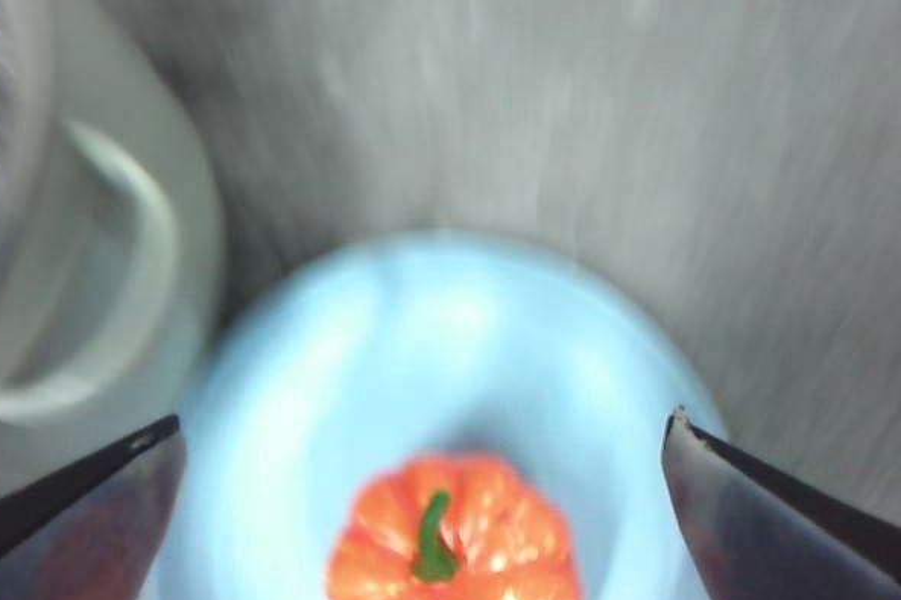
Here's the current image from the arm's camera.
Operator: How distant is the orange-red pumpkin at column 452, row 562 from the gripper fingertips? Measure in inches.
Robot: 3.1
Operator: How distant is the blue plate at column 386, row 350 from the gripper fingertips? Measure in inches.
Robot: 5.5
